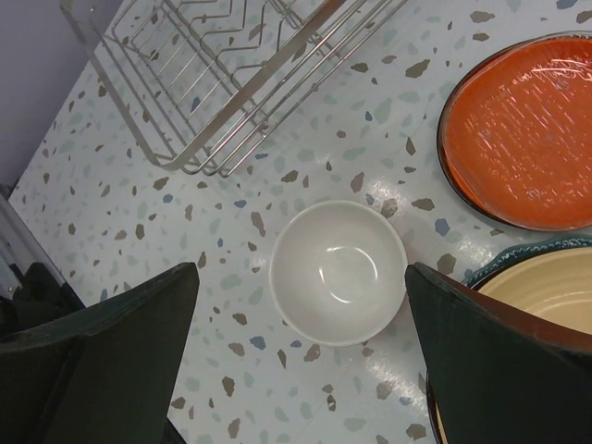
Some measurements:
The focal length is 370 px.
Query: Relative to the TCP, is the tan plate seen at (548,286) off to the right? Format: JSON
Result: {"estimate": true}
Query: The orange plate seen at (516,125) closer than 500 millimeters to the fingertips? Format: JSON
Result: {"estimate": true}
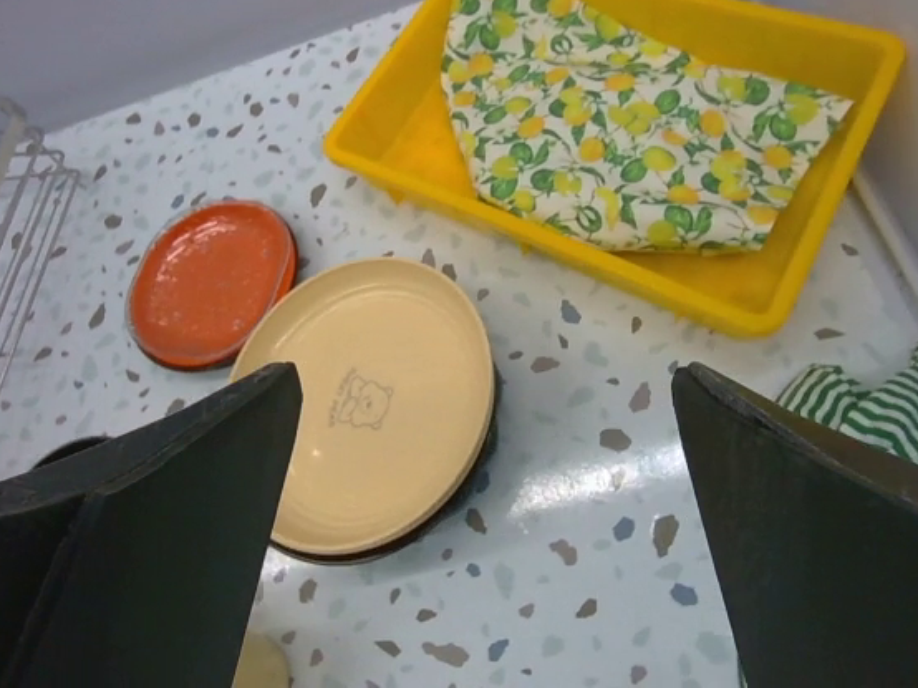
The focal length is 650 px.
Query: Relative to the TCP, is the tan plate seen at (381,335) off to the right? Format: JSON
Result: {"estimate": false}
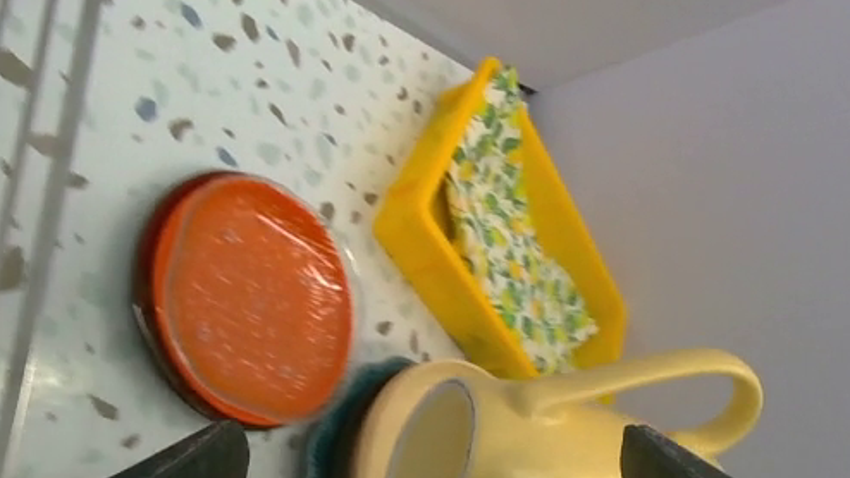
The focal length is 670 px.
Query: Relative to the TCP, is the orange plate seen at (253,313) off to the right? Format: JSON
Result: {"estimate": false}
